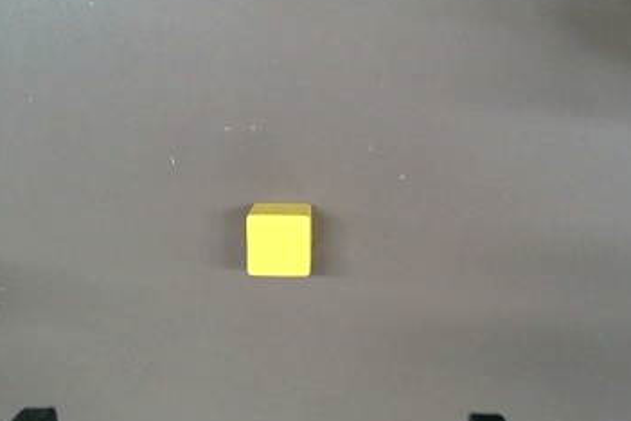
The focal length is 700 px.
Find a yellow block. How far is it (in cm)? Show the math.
Pixel: (277, 227)
Endpoints: (279, 204), (279, 276)
Apparent span = 276 - 204 = 72 px
Actual span ≈ 5.7 cm
Distance = focal length × actual span / apparent span = 700 × 5.7 / 72 = 55.4 cm
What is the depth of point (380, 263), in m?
0.599
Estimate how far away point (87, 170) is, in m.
0.591
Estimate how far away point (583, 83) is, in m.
0.570
